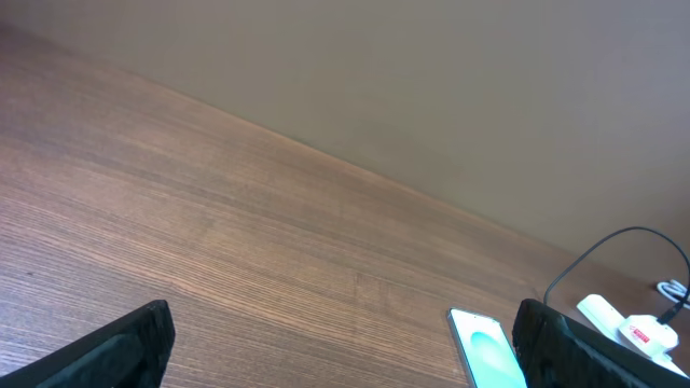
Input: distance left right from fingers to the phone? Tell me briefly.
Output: Just about 14.8 cm to the right.
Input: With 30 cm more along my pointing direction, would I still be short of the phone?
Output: no
